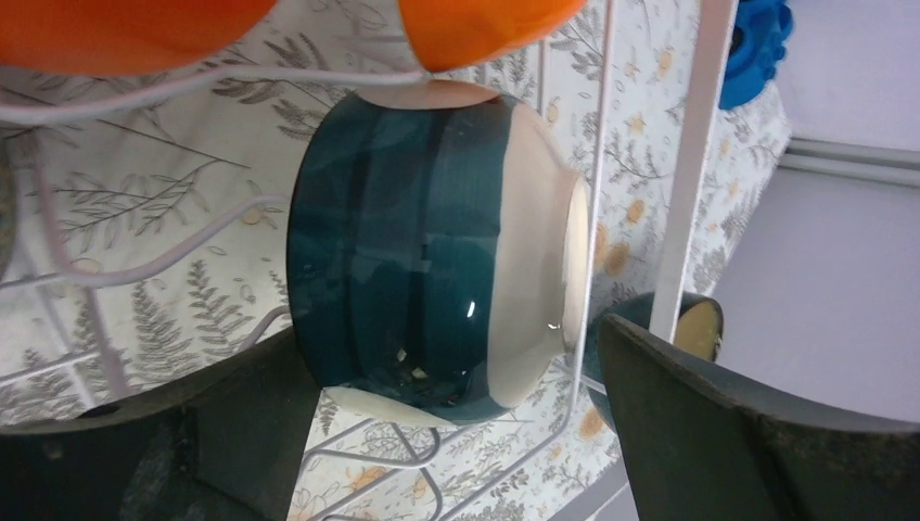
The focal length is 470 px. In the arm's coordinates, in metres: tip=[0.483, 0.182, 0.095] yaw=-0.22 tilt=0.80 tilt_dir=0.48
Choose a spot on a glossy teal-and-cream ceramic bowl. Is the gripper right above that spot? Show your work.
Glossy teal-and-cream ceramic bowl: at (413, 250)
Going straight down, the gripper lands at: (461, 323)
Error right in the picture: about -0.030 m
Error up in the picture: about 0.039 m
Picture right, in the arm's axes = (cos(yaw), sin(yaw)) = (cos(-0.22), sin(-0.22)) = (0.976, -0.218)
Picture up, in the arm's axes = (-sin(yaw), cos(yaw)) = (0.218, 0.976)
Move = error right * picture right + error up * picture up = -0.030 * (0.976, -0.218) + 0.039 * (0.218, 0.976) = (-0.021, 0.045) m
New position = tip + move = (0.483, 0.182) + (-0.021, 0.045) = (0.462, 0.227) m
Distance to move = sqrt((-0.021)^2 + 0.045^2) = 0.050 m
Lined up (within 0.02 m)? 0.050 >= 0.02, so no
